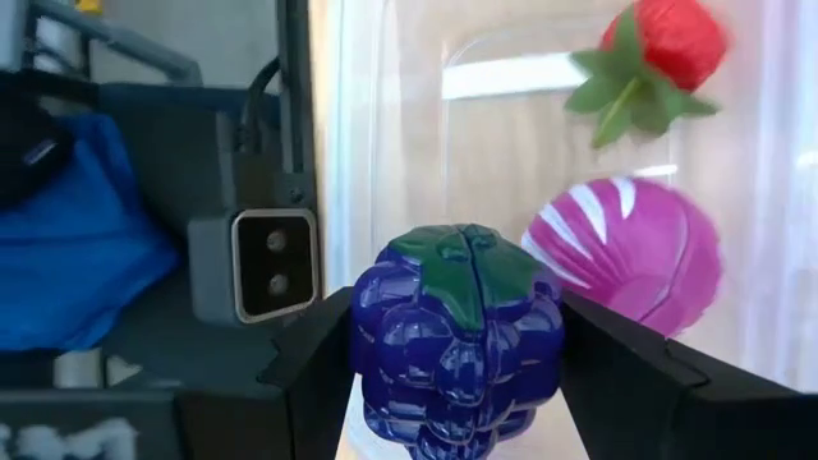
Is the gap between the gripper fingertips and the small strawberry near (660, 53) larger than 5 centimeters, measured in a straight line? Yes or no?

Yes.

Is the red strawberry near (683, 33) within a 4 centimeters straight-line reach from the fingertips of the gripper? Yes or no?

No.

